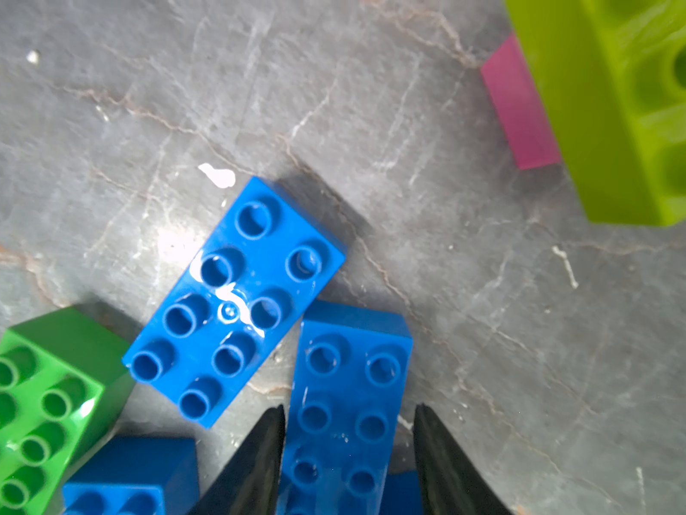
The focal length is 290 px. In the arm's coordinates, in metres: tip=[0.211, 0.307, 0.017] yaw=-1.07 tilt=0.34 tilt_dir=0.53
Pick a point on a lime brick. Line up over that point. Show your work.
Lime brick: pixel (658, 112)
Going straight down, the gripper lands at: (352, 422)
Error right in the picture ≈ 0.055 m
Error up in the picture ≈ 0.079 m
Picture right, in the arm's axes = (cos(yaw), sin(yaw)) = (cos(-1.07), sin(-1.07)) = (0.480, -0.877)
Picture up, in the arm's axes = (-sin(yaw), cos(yaw)) = (0.877, 0.480)
Move = error right × picture right + error up × picture up = 0.055 × (0.480, -0.877) + 0.079 × (0.877, 0.480) = (0.096, -0.010) m
New position = tip + move = (0.211, 0.307) + (0.096, -0.010) = (0.307, 0.297) m
Distance to move = √(0.096² + (-0.010)²) = 0.097 m
Lined up already (within 0.02 m)? 0.097 ≥ 0.02, so no
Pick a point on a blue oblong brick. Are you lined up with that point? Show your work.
Blue oblong brick: pixel (351, 378)
Going straight down, the gripper lands at: (352, 422)
Error right in the picture ≈ -0.001 m
Error up in the picture ≈ 0.020 m
Picture right, in the arm's axes = (cos(yaw), sin(yaw)) = (cos(-1.07), sin(-1.07)) = (0.480, -0.877)
Picture up, in the arm's axes = (-sin(yaw), cos(yaw)) = (0.877, 0.480)
Move = error right × picture right + error up × picture up = -0.001 × (0.480, -0.877) + 0.020 × (0.877, 0.480) = (0.017, 0.010) m
New position = tip + move = (0.211, 0.307) + (0.017, 0.010) = (0.228, 0.317) m
Distance to move = √(0.017² + 0.010²) = 0.01972 m
Lined up (within 0.02 m)? 0.01972 < 0.02, so yes
